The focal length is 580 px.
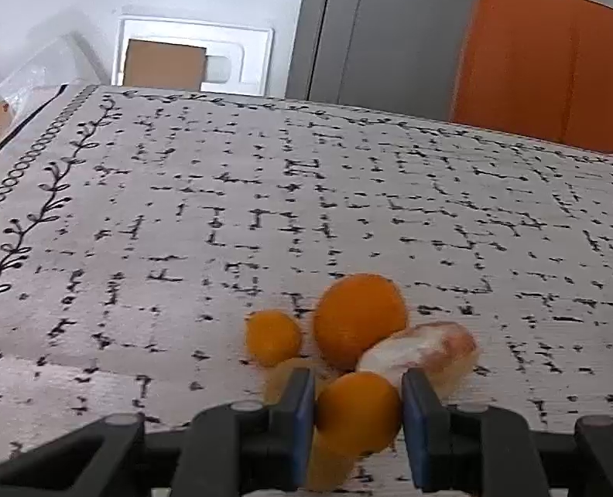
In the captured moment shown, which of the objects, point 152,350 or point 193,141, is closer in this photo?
point 152,350

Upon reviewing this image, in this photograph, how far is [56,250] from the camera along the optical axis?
0.936 feet

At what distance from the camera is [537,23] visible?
75.4 centimetres

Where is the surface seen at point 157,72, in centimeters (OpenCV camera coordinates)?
(-44.8, -51.8, 161.5)

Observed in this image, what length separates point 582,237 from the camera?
1.272ft

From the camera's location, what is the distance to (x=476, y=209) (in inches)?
15.74

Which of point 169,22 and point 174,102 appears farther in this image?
point 169,22

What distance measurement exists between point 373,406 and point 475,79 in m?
0.66

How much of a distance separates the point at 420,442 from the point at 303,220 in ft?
0.83

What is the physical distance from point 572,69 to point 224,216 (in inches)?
27.74

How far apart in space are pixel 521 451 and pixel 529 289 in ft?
0.85

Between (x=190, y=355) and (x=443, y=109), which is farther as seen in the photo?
(x=443, y=109)

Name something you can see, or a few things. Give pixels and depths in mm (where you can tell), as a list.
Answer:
- tabletop (214,225): 328 mm
- small orange (358,412): 130 mm
- peeled segment (420,352)

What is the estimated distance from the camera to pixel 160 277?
277 millimetres

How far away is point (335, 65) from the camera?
1694mm

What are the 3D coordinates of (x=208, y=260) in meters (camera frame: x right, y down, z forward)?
(-0.051, 0.006, 0.295)

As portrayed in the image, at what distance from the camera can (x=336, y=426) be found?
13.0 cm

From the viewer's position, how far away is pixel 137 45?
5.181 feet
